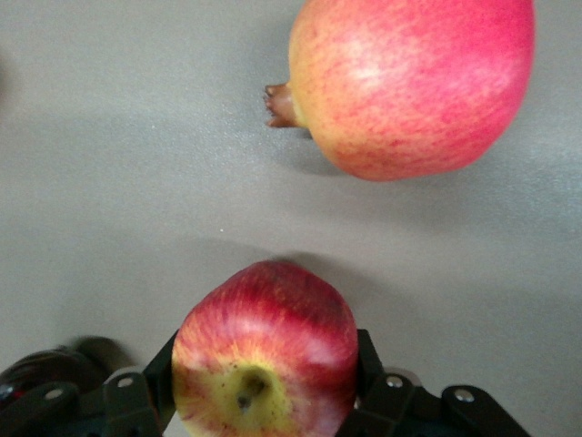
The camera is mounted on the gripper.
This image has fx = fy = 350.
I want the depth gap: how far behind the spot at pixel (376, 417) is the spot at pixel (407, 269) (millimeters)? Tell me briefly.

by 80 millimetres

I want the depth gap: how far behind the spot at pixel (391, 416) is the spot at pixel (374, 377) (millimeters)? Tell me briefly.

by 29 millimetres

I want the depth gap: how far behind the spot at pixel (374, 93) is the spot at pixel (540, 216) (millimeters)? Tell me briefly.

by 60 millimetres

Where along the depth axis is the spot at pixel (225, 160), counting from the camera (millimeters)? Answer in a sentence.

I'd estimate 173 millimetres.

